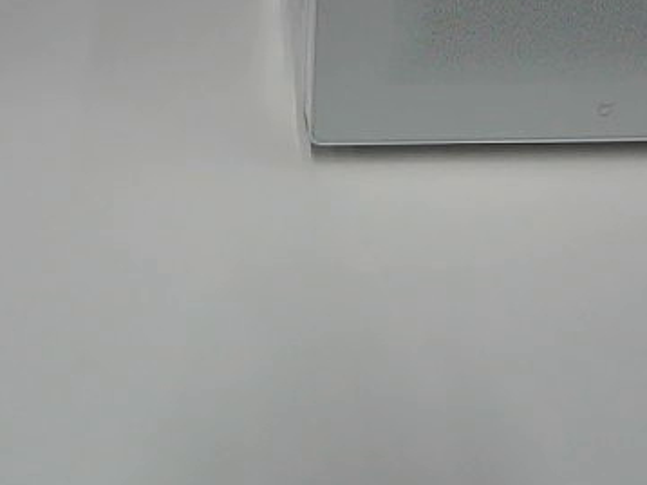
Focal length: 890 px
1. depth of the point at [429, 279]
A: 11.5in
B: 17.8in
B
2. Tell me the distance from the camera to the point at [0, 55].
A: 23.0in
B: 15.7in
C: 10.8in
D: 7.4in
A
3. Depth estimate for the point at [87, 366], please.
A: 7.6in
B: 1.6in
C: 3.5in
D: 16.5in
D
4. What depth does the camera see the point at [123, 464] at?
A: 15.2in
B: 31.9in
A
5. What's the z-distance of the point at [403, 28] from the camera?
A: 29.3in
B: 10.4in
C: 49.3in
D: 17.4in
D
6. What's the distance from my viewpoint to the point at [309, 341]?
A: 30.9in
B: 16.9in
B
7. the depth at the point at [98, 389]?
A: 16.2in
B: 28.1in
A
8. Based on this photo, what's the distance between the point at [429, 279] and the point at [309, 341]?
A: 2.8in
B: 0.8in
C: 1.5in
D: 5.4in
A
